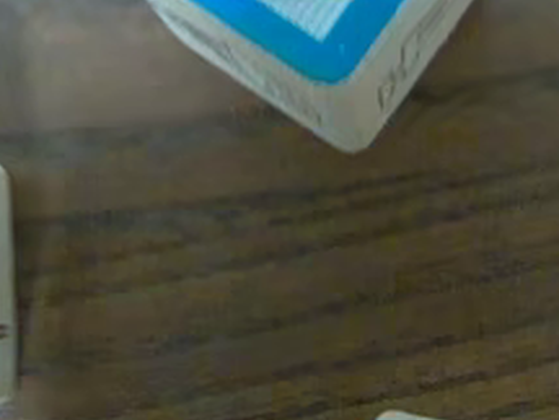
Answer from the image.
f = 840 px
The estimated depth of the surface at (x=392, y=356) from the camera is 10 cm.
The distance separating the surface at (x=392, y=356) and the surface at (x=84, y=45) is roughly 6 cm.
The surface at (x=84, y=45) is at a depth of 11 cm.
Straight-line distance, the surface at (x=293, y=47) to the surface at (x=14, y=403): 6 cm.
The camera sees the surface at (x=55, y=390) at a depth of 11 cm.
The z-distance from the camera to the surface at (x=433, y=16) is 9 cm.
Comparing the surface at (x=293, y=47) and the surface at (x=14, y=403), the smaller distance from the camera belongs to the surface at (x=293, y=47).
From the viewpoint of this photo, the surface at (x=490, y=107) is 10 cm away.
